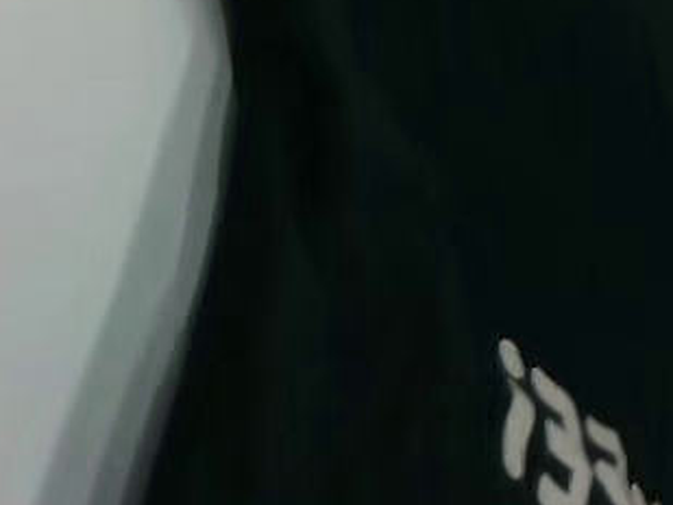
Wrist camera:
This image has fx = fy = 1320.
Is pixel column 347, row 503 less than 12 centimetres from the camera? no
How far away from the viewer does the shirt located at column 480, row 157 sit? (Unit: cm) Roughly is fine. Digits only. 44
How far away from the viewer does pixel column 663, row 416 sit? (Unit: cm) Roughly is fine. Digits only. 52
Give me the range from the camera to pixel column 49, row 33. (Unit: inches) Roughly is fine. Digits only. 10
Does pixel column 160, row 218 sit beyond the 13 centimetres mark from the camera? yes
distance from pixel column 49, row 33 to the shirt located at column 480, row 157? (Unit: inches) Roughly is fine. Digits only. 8
